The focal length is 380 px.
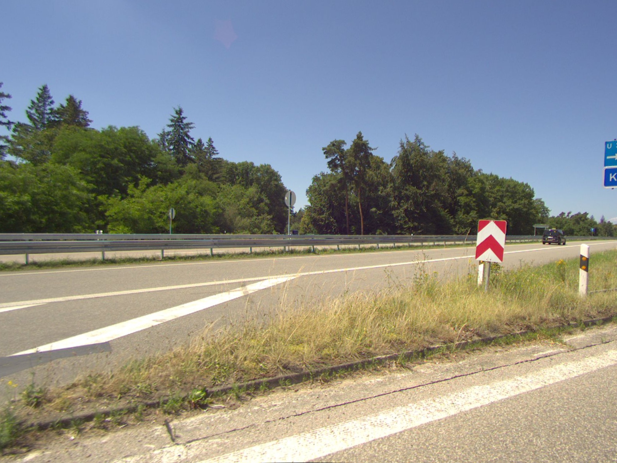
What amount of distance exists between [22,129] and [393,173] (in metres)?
60.2

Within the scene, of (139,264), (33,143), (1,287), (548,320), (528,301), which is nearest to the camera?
(548,320)

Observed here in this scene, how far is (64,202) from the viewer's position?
32844 mm

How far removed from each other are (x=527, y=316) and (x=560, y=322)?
0.44 m

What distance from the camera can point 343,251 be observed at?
57.6ft

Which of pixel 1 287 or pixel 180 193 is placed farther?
pixel 180 193

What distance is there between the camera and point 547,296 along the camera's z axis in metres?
6.34

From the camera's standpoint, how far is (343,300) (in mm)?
5133

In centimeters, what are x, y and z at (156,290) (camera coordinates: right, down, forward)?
(-292, 108, 729)

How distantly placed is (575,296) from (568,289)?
0.68m

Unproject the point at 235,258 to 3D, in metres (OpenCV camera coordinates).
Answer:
(-2.51, 0.89, 12.93)

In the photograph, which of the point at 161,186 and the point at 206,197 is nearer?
the point at 161,186

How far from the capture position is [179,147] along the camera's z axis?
79911 millimetres

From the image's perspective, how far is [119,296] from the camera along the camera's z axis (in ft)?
21.7

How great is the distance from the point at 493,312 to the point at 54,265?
34.2ft

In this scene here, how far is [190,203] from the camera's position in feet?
157

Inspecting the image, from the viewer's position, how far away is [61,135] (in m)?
46.0

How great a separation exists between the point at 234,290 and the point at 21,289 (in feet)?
12.4

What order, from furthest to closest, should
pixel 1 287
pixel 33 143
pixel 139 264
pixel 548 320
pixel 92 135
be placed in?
pixel 33 143, pixel 92 135, pixel 139 264, pixel 1 287, pixel 548 320

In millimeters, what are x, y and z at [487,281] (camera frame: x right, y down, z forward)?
(2432, 652, 5144)

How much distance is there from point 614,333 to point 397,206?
2805 inches

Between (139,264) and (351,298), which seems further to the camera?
(139,264)

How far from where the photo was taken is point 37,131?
48.2 metres
